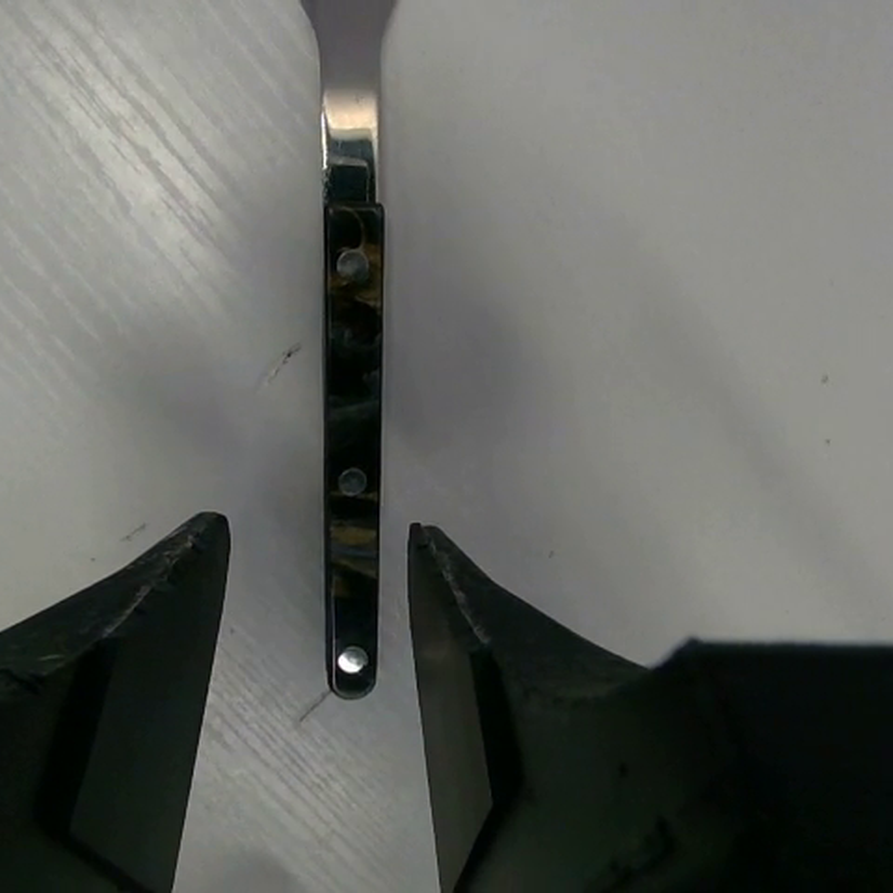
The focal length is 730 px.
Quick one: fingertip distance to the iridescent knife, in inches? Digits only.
4.0
